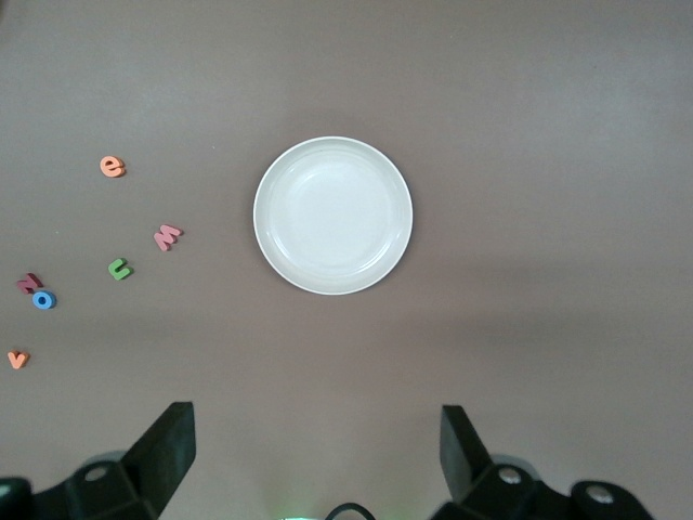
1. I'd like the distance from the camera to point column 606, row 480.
63.7 cm
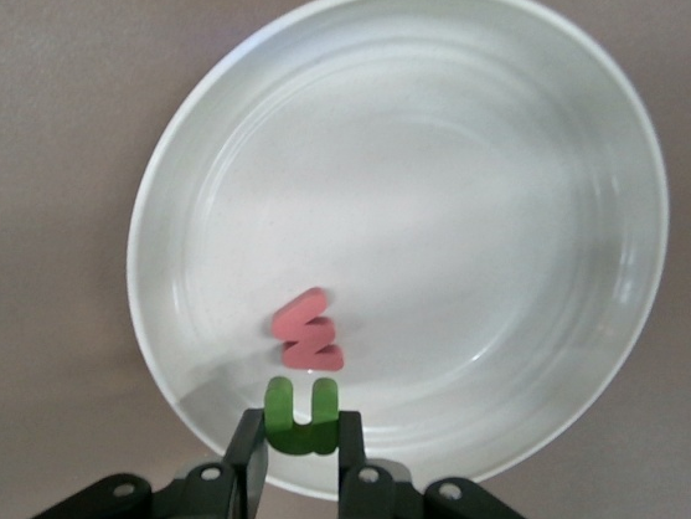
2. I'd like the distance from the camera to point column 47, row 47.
15.5 cm
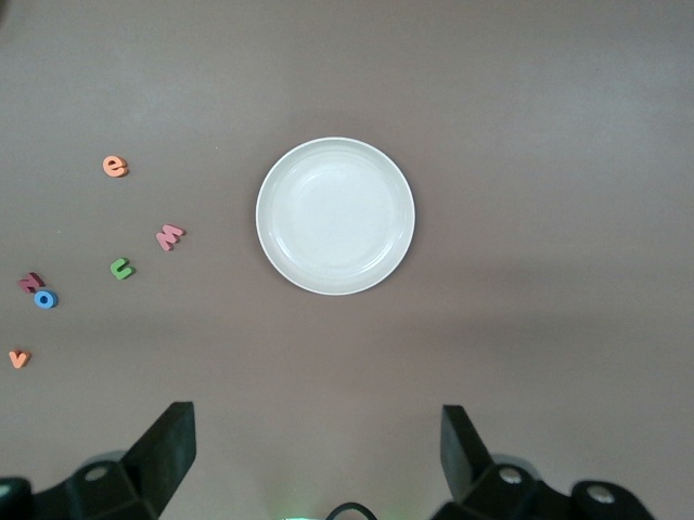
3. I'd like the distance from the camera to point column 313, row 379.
60.3 cm
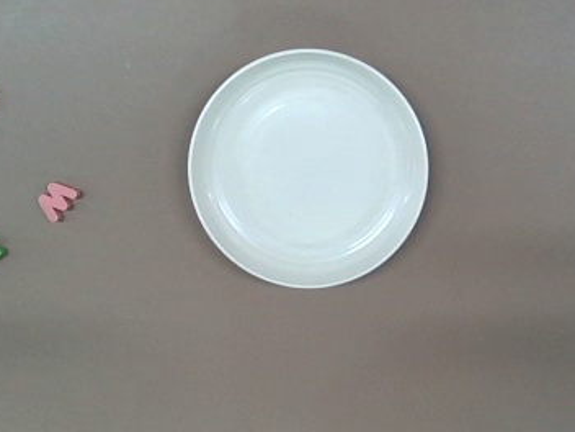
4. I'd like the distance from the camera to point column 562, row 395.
57.4 cm
